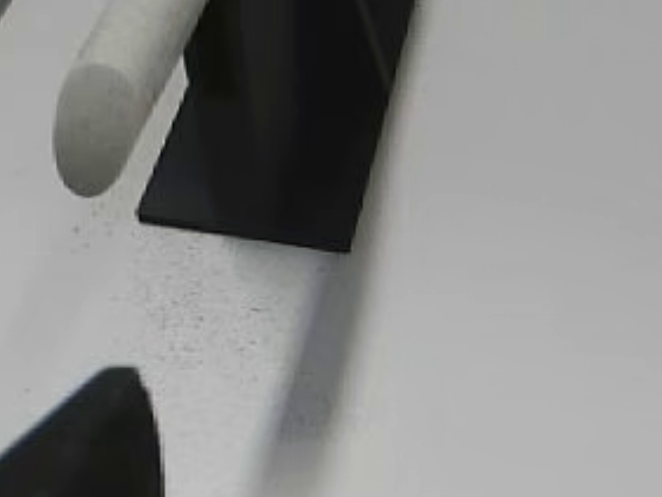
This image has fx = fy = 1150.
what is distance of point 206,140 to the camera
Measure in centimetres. 38.2 cm.
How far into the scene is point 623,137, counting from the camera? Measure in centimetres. 44.5 cm.
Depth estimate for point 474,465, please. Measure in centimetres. 36.8 cm.
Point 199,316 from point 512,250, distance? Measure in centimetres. 11.3 cm.
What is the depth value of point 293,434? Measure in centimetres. 37.7 cm.
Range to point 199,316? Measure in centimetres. 40.5 cm.
